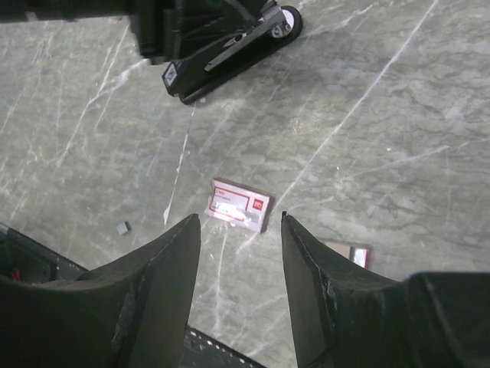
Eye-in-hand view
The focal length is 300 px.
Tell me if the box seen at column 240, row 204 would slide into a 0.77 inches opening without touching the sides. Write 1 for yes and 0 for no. 0
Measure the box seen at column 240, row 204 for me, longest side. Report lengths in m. Approximately 0.064 meters
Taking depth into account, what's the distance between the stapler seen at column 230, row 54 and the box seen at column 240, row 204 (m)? Approximately 0.150 meters
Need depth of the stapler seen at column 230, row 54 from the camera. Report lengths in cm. Approximately 29.4 centimeters
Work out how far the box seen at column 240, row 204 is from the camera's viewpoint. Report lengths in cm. Approximately 31.3 centimeters
